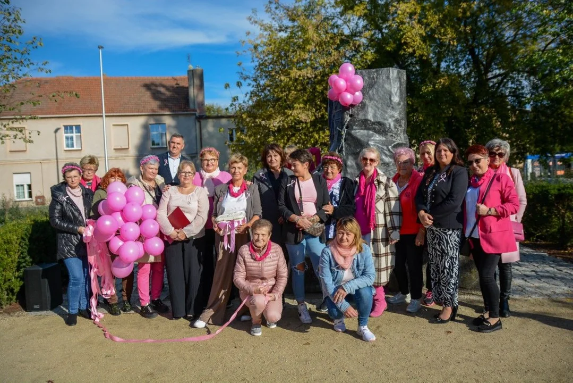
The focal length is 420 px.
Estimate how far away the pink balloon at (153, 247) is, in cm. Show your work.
Edges: (143, 246), (164, 246)
True span ≈ 21.9 cm
Span in pixels = 164 - 143 = 21 px
Distance = focal length · true span / span in pixels = 420 · 21.9 / 21 = 438.0 cm
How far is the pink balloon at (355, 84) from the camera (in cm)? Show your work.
Edges: (354, 74), (354, 92)
True span ≈ 28.5 cm
Span in pixels = 92 - 74 = 18 px
Distance = focal length · true span / span in pixels = 420 · 28.5 / 18 = 665.0 cm
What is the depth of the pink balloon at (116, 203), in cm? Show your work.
Edges: (107, 202), (126, 202)
True span ≈ 20.2 cm
Span in pixels = 126 - 107 = 19 px
Distance = focal length · true span / span in pixels = 420 · 20.2 / 19 = 446.5 cm
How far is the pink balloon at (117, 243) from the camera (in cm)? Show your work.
Edges: (119, 235), (111, 252)
True span ≈ 20.5 cm
Span in pixels = √((119 - 111)² + (252 - 235)²) = 19 px
Distance = focal length · true span / span in pixels = 420 · 20.5 / 19 = 453.2 cm
